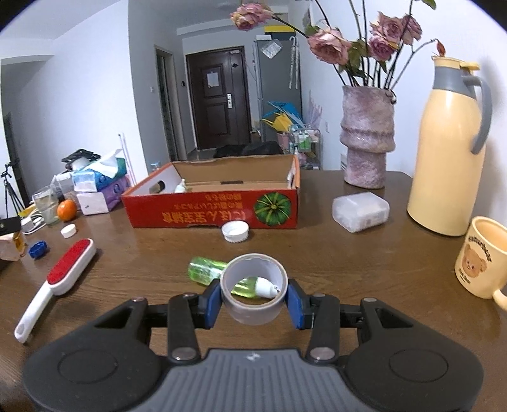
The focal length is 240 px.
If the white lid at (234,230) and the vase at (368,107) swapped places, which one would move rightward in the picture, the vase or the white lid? The white lid.
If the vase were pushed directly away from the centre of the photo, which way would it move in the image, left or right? Right.
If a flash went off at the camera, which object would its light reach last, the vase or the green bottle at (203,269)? The vase.
